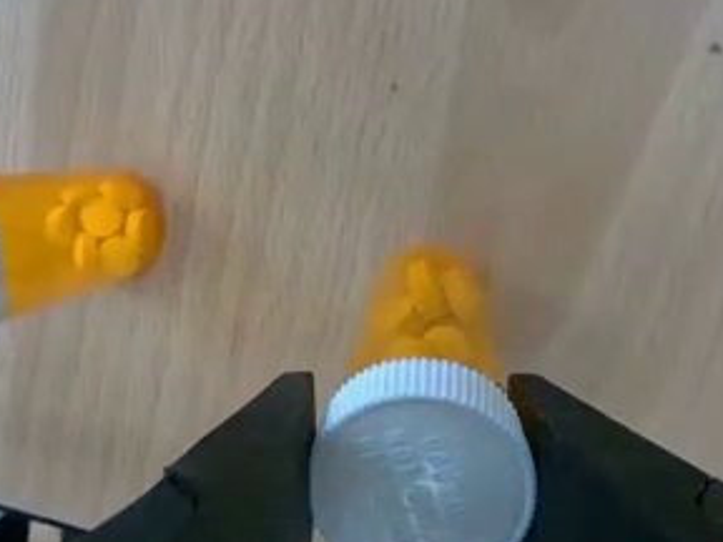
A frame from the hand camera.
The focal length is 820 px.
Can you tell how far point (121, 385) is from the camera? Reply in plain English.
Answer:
16.7 cm from the camera.
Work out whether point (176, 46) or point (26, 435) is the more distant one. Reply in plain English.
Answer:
It would be point (26, 435).
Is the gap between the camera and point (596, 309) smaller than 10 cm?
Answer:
no
